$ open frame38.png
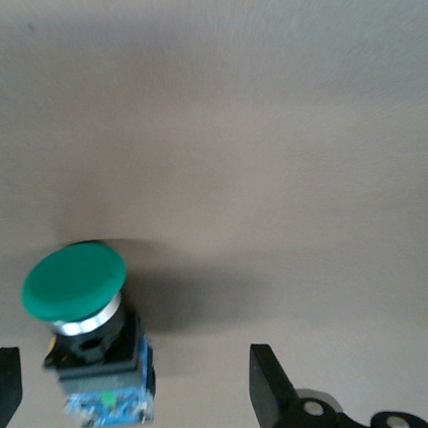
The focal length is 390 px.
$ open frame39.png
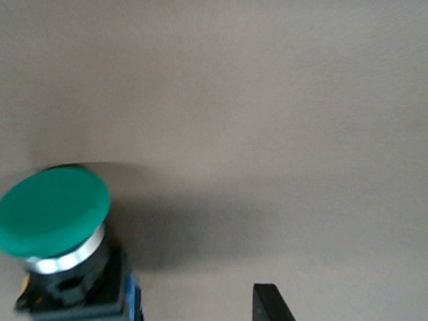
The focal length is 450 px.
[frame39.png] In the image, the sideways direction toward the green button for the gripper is left.
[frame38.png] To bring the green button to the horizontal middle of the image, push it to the right.
